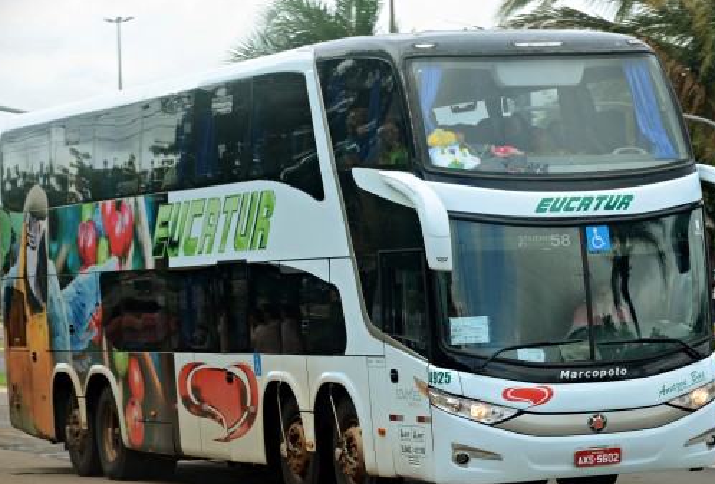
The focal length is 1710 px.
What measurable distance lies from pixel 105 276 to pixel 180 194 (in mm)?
2452

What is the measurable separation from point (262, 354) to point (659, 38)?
22.8 meters

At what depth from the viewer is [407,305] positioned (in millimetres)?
13725

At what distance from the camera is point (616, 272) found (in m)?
13.6

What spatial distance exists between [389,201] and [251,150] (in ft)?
9.26

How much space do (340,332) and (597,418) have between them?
260 centimetres

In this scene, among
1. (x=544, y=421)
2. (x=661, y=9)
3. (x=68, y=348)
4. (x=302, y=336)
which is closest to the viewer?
(x=544, y=421)

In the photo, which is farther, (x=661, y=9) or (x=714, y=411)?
(x=661, y=9)

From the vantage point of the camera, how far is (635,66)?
47.9 feet

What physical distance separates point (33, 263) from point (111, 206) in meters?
2.67

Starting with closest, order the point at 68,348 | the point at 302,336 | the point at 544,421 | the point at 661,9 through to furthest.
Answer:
the point at 544,421 < the point at 302,336 < the point at 68,348 < the point at 661,9

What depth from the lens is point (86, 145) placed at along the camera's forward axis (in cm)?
2034

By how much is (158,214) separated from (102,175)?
1779mm

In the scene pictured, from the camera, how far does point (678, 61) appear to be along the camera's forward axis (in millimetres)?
36751

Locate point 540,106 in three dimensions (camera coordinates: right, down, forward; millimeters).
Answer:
(1501, -1107, 13976)

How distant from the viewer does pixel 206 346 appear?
17.5 m

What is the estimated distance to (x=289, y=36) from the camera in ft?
119

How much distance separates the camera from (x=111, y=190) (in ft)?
64.4

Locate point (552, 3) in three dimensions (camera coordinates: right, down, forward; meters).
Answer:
(4.17, -5.11, 36.56)

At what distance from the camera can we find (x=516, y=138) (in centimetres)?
1377

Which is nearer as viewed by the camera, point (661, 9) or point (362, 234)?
point (362, 234)

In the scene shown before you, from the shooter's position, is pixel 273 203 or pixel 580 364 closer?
pixel 580 364

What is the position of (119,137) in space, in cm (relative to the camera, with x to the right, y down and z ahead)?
(-270, -119, 1947)
